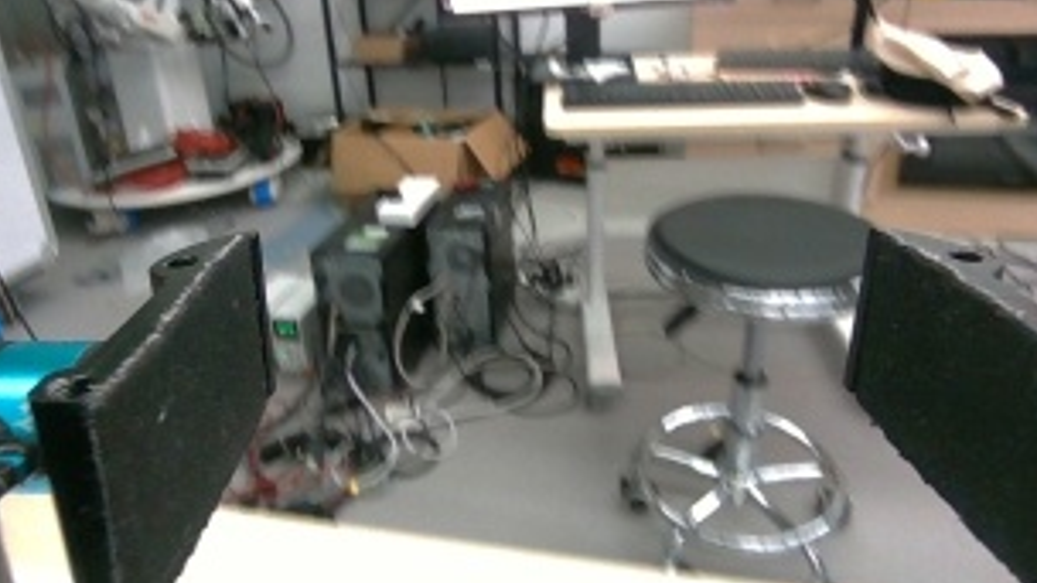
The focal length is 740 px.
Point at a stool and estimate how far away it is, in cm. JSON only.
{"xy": [755, 253], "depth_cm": 95.8}
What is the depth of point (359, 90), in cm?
338.0
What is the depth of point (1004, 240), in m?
2.239
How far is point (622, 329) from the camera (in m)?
1.893
